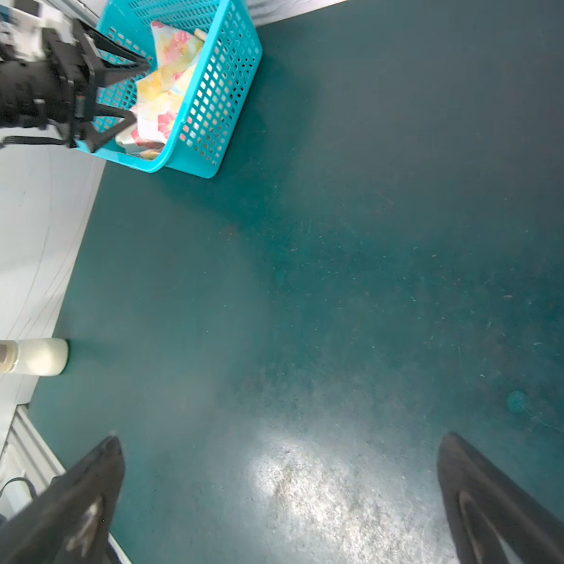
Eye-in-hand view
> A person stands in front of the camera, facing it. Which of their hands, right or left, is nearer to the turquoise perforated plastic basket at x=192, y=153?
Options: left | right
right
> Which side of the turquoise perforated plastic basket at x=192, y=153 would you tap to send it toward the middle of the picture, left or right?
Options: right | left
left
